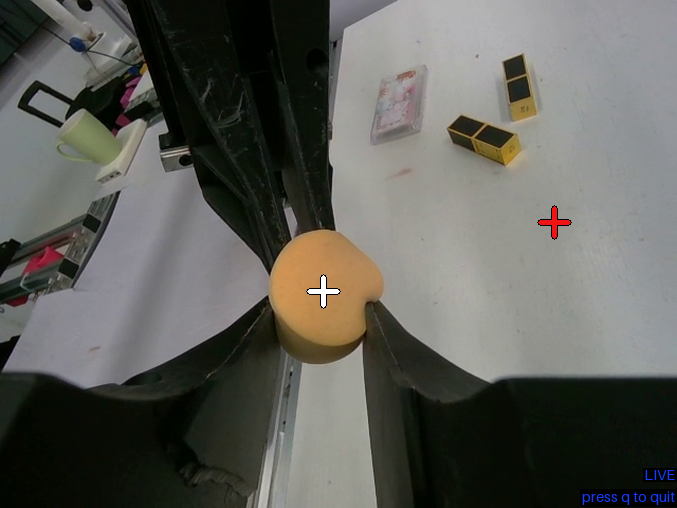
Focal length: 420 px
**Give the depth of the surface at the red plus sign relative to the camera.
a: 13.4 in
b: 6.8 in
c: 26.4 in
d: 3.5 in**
a: 13.4 in

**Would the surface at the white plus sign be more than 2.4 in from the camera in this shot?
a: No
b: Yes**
b: Yes

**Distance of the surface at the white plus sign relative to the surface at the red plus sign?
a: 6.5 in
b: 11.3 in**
b: 11.3 in

